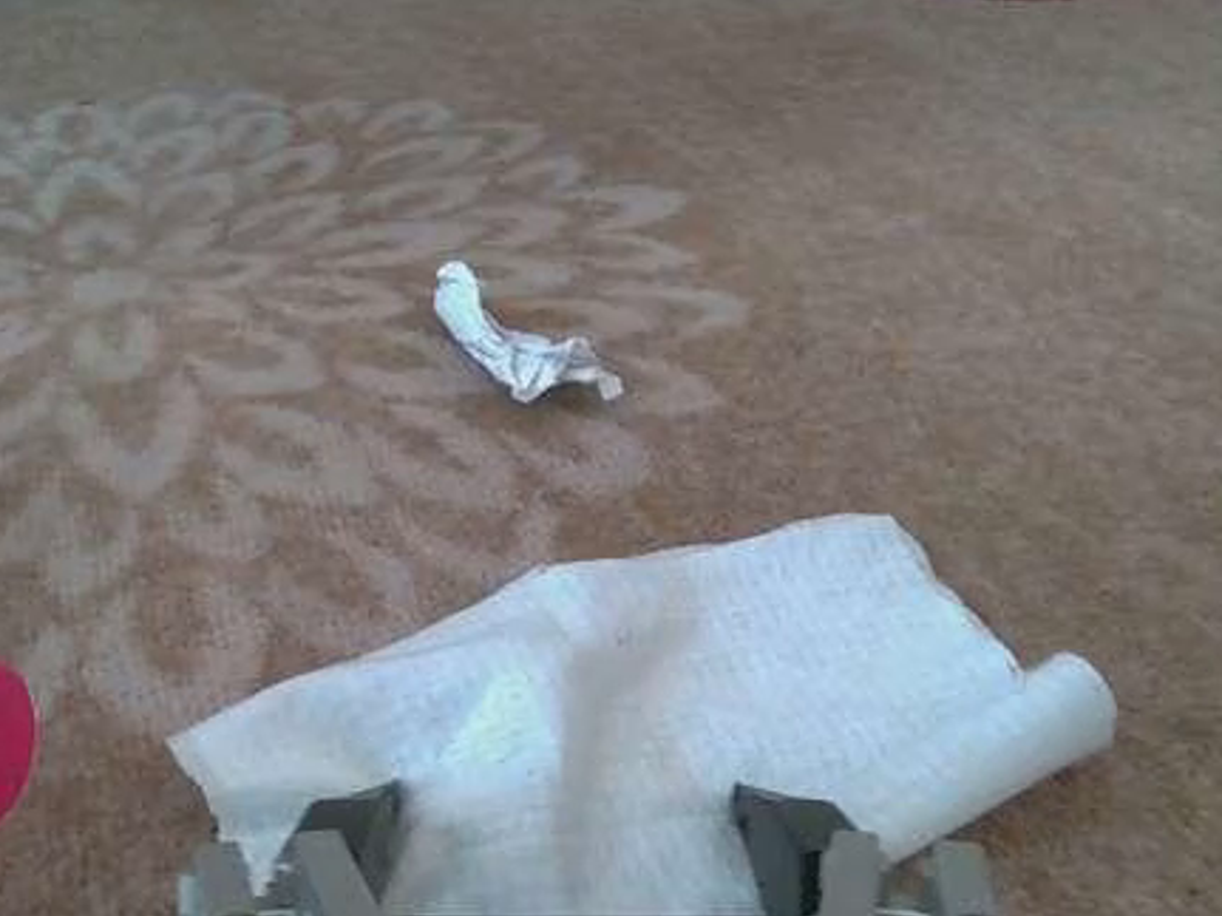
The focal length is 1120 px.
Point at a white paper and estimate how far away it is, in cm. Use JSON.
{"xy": [568, 730], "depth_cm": 22.7}
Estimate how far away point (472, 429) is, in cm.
32.9
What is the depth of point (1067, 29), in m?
0.634
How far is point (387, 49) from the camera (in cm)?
62.0
